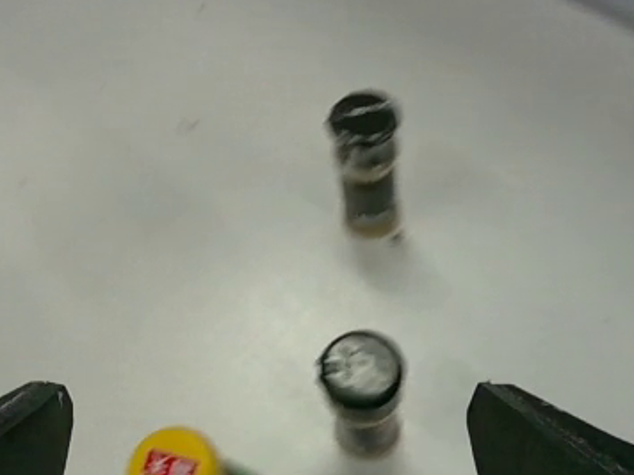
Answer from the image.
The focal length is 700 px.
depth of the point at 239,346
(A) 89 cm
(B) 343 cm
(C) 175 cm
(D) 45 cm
D
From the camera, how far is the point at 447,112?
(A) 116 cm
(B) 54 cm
B
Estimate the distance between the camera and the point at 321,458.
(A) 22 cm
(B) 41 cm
B
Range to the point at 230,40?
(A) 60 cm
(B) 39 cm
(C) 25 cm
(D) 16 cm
A
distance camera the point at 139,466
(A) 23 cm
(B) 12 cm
A
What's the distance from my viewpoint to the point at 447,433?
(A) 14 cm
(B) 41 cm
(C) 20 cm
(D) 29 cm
B
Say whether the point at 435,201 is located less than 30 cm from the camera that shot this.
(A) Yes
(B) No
B
